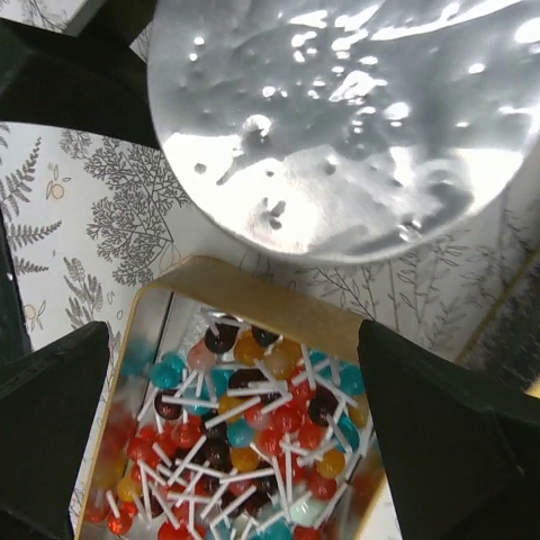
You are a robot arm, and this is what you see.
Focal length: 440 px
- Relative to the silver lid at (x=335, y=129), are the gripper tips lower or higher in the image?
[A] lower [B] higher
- A
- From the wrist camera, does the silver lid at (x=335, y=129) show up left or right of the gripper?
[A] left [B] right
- B
